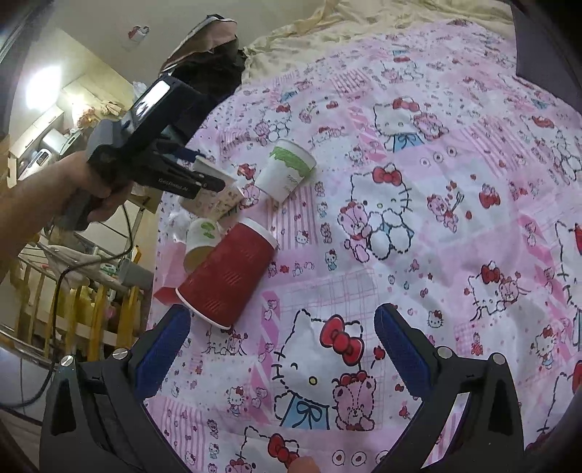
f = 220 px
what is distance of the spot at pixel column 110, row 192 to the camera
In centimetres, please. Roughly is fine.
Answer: 18 cm
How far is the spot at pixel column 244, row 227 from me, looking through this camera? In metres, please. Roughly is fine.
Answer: 0.28 m
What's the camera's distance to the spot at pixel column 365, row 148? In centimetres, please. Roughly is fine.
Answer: 31 cm
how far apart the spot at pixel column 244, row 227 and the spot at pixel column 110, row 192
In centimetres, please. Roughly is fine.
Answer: 17 cm
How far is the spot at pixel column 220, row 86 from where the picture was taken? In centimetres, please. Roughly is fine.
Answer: 91 cm
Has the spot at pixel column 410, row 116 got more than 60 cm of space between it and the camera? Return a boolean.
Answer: false
